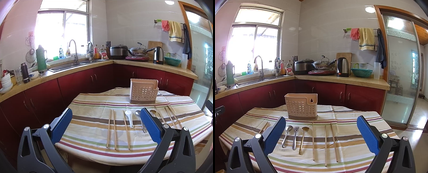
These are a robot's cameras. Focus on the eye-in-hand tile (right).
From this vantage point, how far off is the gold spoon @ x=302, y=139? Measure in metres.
Around 0.333 metres

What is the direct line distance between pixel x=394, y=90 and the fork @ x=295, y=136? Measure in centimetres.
Around 150.3 centimetres

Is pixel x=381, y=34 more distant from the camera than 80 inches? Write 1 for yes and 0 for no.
0

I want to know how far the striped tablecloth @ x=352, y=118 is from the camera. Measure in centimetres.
Around 50.4 centimetres

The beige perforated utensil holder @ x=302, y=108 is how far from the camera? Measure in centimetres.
Around 47.6 centimetres

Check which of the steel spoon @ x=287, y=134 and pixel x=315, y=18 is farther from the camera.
Pixel x=315, y=18

